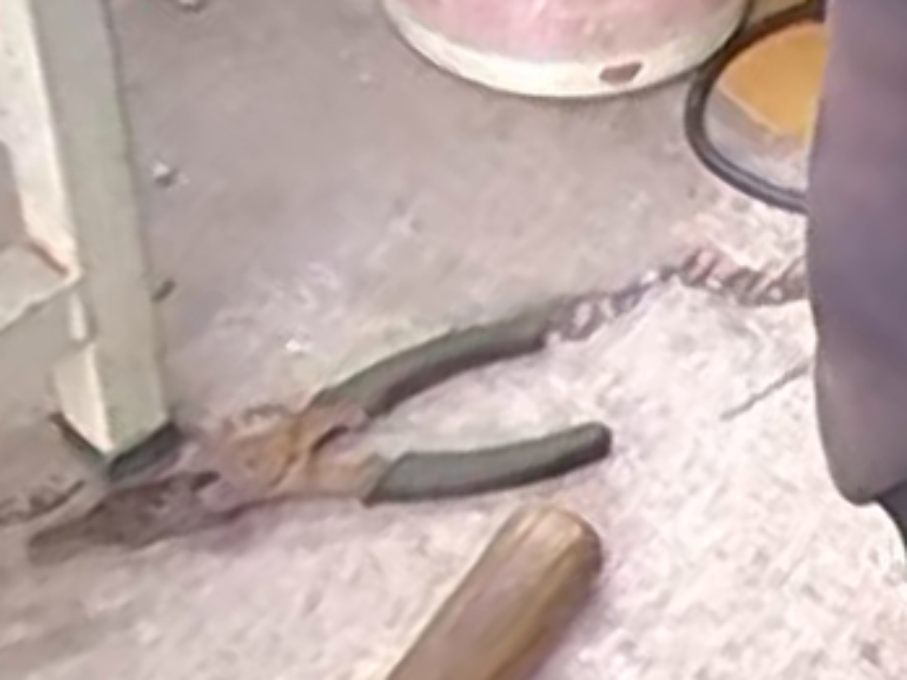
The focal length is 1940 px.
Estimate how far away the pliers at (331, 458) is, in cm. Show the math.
Edges: (33, 559), (572, 307)
Real span across the view ≈ 19.3 cm
Span in the image = √((572 - 33)² + (559 - 307)²) = 595 px
Distance from the camera = focal length · real span / span in the image = 1940 · 19.3 / 595 = 62.9 cm
